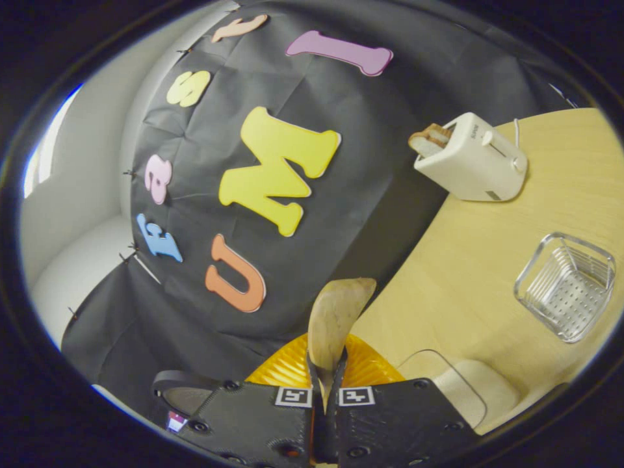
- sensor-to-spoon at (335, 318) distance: 9.4 centimetres
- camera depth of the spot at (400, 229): 57.5 centimetres
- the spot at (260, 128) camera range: 54.9 centimetres
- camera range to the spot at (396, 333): 42.4 centimetres
